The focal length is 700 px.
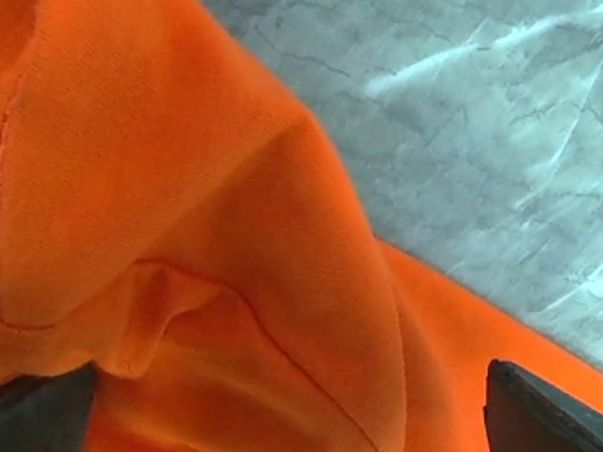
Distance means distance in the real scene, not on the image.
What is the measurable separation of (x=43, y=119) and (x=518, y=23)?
95 mm

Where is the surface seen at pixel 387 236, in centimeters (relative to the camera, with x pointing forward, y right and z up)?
(15.8, 2.0, -0.3)

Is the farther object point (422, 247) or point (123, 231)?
point (422, 247)

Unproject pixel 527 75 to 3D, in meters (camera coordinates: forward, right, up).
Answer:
(0.150, 0.048, 0.032)

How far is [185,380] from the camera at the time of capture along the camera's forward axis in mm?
147

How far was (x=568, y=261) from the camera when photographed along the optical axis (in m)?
0.175

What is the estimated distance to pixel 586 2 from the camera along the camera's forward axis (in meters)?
0.147

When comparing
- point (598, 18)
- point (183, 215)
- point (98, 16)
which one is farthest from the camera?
point (598, 18)

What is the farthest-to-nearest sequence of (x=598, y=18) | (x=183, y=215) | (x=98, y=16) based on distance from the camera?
(x=598, y=18) → (x=183, y=215) → (x=98, y=16)

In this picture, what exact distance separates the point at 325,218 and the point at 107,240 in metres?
0.042

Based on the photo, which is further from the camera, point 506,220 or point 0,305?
point 506,220

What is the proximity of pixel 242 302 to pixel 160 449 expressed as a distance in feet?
0.131

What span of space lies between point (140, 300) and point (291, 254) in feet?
0.102

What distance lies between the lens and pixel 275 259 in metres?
0.139

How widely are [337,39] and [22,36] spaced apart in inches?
2.23

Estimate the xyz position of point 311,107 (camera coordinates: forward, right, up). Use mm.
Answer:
(141, 2, 23)

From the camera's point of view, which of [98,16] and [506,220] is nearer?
[98,16]

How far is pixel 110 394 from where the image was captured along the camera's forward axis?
14.5cm

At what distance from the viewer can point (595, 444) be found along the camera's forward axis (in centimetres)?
9.3

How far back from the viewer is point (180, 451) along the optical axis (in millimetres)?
153

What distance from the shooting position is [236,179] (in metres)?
0.131

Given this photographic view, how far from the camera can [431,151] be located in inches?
5.98

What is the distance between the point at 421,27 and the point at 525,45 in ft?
0.080
